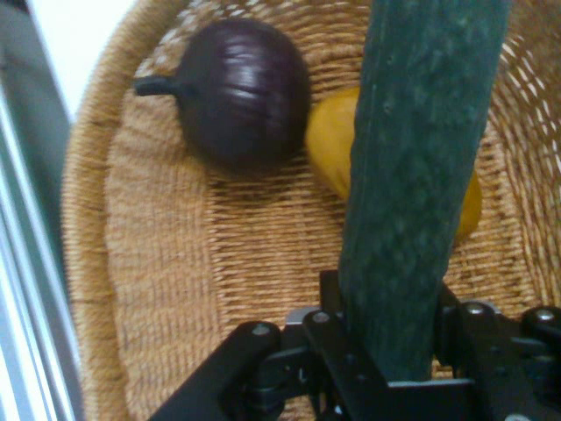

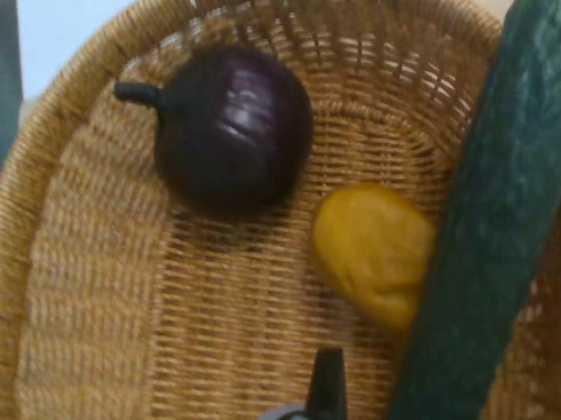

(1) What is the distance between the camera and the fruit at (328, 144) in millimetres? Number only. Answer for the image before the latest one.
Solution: 242
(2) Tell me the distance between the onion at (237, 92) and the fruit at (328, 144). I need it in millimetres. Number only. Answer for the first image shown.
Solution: 50
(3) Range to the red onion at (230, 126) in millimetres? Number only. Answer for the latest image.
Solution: 299
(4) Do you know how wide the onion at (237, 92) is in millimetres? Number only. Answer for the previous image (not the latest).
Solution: 71
